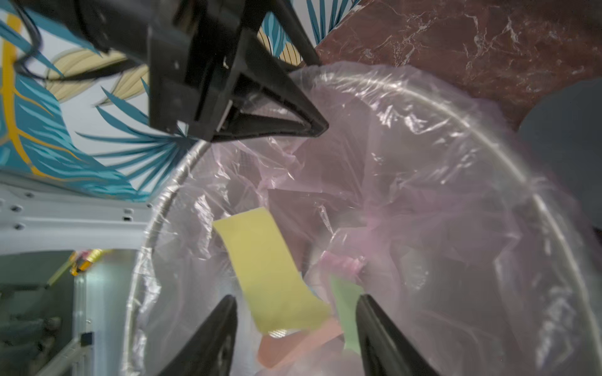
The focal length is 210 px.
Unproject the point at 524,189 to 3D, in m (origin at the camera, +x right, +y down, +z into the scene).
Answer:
(0.079, 0.001, 0.073)

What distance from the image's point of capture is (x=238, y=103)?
12.4cm

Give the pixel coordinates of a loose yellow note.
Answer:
(270, 270)

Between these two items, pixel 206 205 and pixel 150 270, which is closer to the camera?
pixel 150 270

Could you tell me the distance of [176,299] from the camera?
0.531 feet

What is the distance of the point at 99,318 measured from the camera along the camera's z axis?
1.845ft

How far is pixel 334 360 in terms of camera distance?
0.160 metres

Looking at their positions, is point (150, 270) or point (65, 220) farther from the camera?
point (65, 220)

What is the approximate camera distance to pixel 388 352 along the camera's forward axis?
0.213ft

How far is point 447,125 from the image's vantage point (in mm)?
93

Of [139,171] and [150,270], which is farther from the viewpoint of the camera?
[139,171]

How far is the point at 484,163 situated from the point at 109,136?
2.174 ft

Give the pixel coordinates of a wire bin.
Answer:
[472, 128]

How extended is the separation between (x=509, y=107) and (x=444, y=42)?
0.167 meters

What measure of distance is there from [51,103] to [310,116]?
0.563m

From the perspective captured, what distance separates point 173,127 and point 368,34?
52.3 cm

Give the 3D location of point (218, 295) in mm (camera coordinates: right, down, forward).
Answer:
(-68, 91, 186)

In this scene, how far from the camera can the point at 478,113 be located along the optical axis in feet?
0.283

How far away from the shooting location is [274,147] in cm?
17.5
